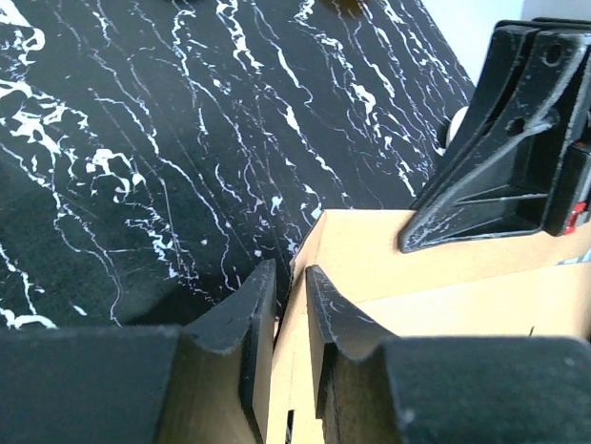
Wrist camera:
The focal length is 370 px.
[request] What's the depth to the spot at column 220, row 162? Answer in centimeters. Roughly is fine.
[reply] 34 centimeters.
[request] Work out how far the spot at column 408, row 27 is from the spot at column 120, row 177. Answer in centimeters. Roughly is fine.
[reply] 49 centimeters.
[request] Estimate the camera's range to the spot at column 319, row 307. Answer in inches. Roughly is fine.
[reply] 4 inches.
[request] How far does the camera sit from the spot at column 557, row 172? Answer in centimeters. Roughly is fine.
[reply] 18 centimeters.
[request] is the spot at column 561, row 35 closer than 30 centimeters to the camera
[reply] Yes.
